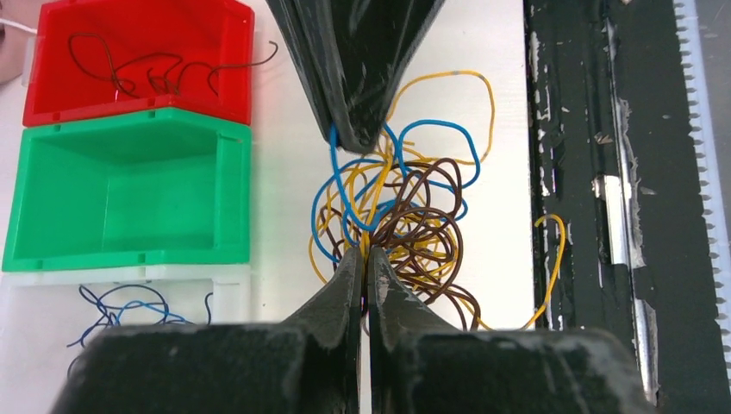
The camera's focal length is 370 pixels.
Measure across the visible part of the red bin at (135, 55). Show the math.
Physical span ≈ 18.3 cm
Edge pixels: (34, 63), (251, 63)
Apparent span = 251 − 34 = 217 px
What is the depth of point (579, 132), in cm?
30.5
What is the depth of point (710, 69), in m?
0.29
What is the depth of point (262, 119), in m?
0.36
